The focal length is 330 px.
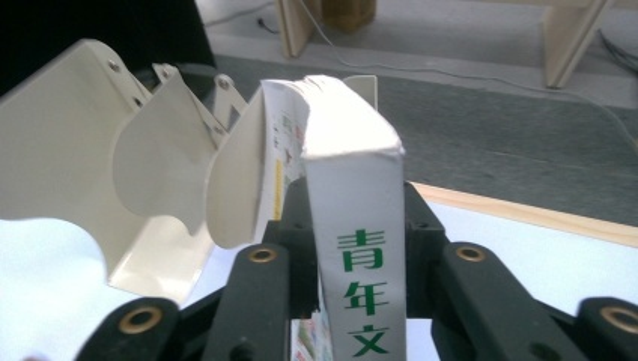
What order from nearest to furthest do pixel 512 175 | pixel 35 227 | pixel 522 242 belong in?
1. pixel 522 242
2. pixel 35 227
3. pixel 512 175

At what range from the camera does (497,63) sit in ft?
5.033

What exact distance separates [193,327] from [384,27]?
6.509 ft

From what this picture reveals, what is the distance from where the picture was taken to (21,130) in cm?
22.3

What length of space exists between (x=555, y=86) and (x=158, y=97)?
64.72 inches

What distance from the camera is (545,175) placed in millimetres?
1142

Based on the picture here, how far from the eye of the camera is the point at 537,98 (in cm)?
136.9

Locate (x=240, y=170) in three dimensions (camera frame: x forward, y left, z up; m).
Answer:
(0.204, 0.049, 0.006)

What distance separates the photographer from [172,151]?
263 mm

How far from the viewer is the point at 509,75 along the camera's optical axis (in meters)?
1.473

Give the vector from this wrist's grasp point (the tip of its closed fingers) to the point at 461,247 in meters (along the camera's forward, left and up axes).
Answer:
(-0.038, -0.024, -0.009)

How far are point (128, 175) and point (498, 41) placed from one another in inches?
74.19

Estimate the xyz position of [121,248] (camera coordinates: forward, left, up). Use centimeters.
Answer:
(32.1, 19.5, -6.7)

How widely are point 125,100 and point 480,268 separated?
0.321 m

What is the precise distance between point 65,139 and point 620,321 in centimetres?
32.3

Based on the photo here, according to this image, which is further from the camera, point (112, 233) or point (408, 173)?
point (408, 173)

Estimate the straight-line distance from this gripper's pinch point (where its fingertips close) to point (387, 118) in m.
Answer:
1.321

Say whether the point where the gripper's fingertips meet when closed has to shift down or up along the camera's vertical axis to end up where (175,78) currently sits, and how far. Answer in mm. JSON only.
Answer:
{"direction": "up", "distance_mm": 84}

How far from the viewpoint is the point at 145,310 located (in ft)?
0.192

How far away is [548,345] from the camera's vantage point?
0.048 metres

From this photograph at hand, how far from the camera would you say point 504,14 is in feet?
5.838

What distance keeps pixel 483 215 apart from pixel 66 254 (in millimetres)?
426

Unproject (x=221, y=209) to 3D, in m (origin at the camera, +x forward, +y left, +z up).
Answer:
(0.195, 0.058, -0.017)

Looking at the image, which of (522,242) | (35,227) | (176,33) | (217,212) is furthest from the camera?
(176,33)

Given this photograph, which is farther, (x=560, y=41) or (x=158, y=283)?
(x=560, y=41)

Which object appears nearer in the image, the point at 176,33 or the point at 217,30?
the point at 176,33

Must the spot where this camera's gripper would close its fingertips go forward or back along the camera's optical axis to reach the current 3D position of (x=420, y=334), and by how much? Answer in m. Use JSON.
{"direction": "forward", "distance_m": 0.147}
